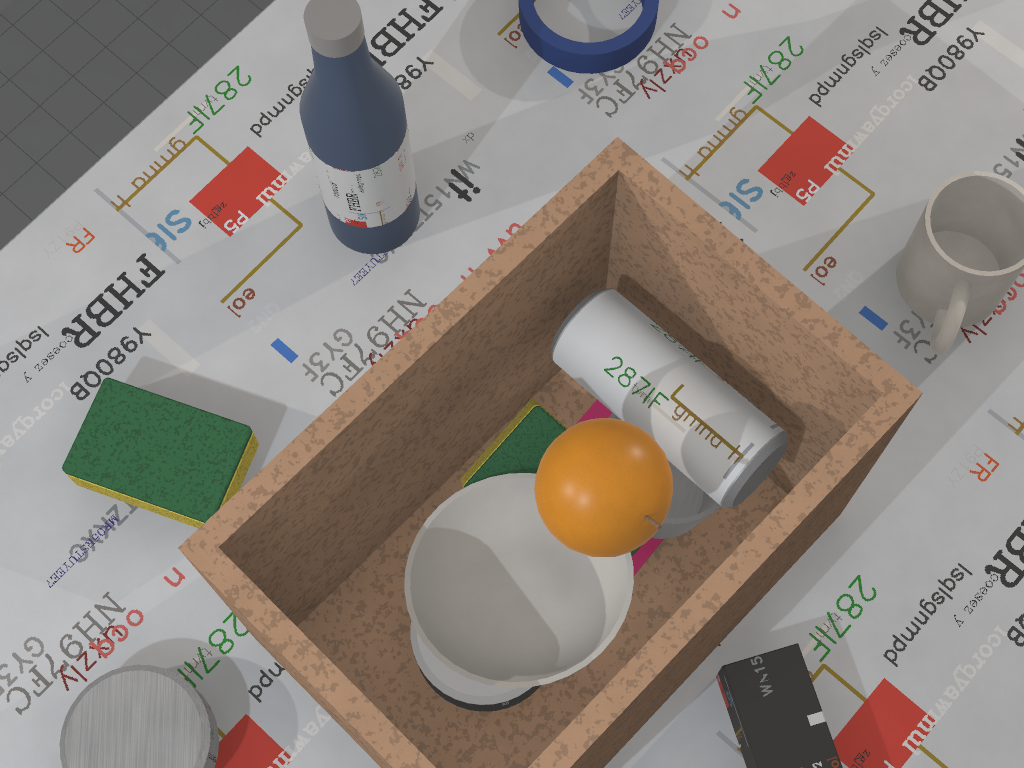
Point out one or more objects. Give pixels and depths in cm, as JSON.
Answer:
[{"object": "bottle", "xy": [357, 133], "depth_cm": 89.7}, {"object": "sponge", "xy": [159, 453], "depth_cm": 95.9}]

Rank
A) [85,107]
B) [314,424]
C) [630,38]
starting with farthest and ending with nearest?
1. [85,107]
2. [630,38]
3. [314,424]

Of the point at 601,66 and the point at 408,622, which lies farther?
the point at 601,66

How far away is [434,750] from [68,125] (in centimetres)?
126.5

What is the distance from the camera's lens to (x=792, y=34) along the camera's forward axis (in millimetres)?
1089

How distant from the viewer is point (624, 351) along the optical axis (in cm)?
86.4

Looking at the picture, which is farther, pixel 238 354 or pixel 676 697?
pixel 238 354

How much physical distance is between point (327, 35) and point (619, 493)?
0.282 metres

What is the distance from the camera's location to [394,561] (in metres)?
0.963

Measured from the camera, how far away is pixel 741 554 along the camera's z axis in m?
0.740

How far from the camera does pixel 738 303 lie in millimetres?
818

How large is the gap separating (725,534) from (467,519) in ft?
0.651

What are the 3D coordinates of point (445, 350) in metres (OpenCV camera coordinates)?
(-0.033, -0.017, 0.799)

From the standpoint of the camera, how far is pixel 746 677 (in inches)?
35.54

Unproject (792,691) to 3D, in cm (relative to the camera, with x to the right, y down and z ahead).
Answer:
(15.8, 17.3, 90.0)

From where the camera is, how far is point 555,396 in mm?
998

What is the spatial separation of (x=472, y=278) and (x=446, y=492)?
0.223 meters

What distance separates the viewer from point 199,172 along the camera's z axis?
1.058 m
